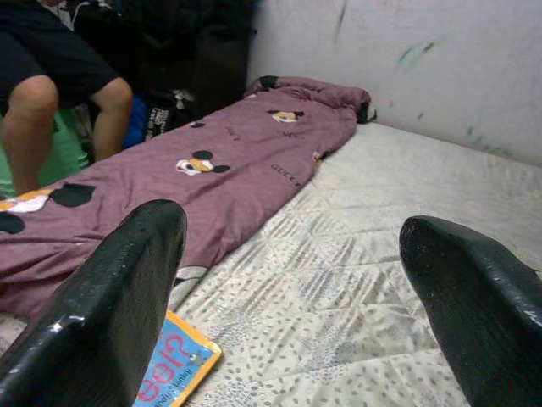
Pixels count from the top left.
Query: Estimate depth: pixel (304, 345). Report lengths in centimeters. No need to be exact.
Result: The camera is 51 centimeters from pixel (304, 345).
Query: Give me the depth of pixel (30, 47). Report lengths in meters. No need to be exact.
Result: 1.06 meters.
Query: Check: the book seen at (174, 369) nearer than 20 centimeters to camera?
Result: No
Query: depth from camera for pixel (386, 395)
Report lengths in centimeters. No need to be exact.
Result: Roughly 46 centimeters from the viewpoint.
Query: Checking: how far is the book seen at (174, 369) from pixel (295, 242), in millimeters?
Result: 342 millimeters
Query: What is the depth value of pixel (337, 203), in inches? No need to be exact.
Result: It's roughly 33 inches from the lens.
